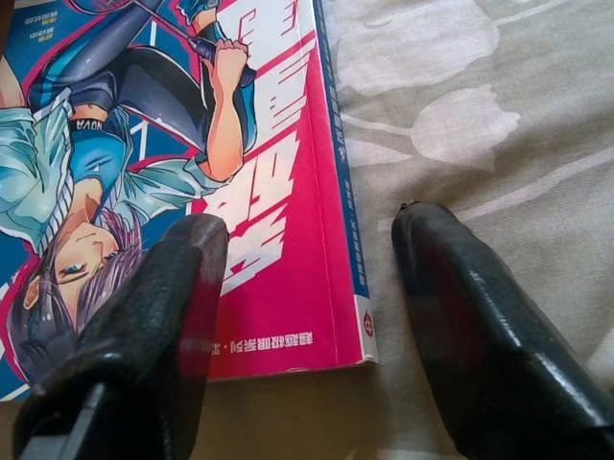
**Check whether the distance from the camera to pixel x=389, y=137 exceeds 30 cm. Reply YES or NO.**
NO.

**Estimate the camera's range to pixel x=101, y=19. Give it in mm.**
~178 mm.

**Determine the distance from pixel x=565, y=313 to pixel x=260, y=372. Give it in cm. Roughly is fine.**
~7 cm.

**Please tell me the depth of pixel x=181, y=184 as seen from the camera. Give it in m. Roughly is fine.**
~0.13 m.

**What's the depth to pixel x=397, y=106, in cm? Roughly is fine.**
~12 cm.

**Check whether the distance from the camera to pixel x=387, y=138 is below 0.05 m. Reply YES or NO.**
NO.

